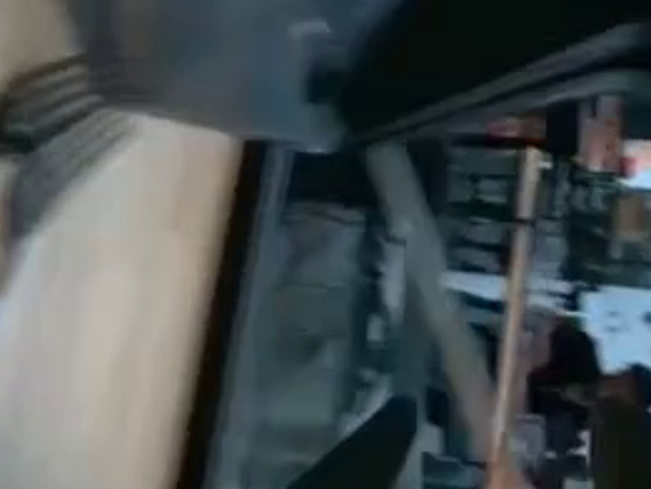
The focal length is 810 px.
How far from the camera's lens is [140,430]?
0.36 m

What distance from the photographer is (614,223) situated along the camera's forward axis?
3.35 metres

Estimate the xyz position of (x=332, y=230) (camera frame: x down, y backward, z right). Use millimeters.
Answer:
(-48, -3073, 38)

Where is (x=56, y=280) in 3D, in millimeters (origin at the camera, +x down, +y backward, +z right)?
(13, -299, -93)

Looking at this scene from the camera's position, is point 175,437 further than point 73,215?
Yes

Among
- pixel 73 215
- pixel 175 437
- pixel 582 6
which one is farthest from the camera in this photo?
pixel 175 437

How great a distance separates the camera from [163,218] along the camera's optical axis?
367 millimetres

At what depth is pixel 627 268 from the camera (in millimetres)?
3334

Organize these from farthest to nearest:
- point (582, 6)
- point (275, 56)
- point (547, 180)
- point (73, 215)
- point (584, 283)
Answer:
1. point (584, 283)
2. point (547, 180)
3. point (73, 215)
4. point (275, 56)
5. point (582, 6)

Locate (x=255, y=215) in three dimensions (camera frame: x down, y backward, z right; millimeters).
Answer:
(-14, -426, -34)

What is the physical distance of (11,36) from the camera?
268 millimetres

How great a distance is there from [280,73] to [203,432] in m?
0.20

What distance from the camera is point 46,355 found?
11.65 inches

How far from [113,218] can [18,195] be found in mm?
57

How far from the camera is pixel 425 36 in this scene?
147mm

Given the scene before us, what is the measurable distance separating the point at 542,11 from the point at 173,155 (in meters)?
0.26

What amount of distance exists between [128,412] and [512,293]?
7.733 ft

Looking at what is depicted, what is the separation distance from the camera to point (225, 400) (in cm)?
40.3

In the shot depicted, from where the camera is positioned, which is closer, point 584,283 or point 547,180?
point 547,180

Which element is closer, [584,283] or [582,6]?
[582,6]

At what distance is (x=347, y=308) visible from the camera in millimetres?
3013

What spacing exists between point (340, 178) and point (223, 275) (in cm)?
205.6

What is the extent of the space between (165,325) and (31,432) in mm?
95
